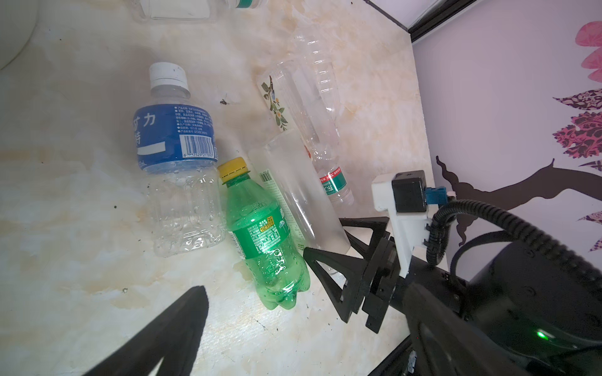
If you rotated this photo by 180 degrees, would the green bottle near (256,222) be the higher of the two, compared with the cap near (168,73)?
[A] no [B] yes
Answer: B
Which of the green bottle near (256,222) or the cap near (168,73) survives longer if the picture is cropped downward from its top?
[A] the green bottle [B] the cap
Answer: A
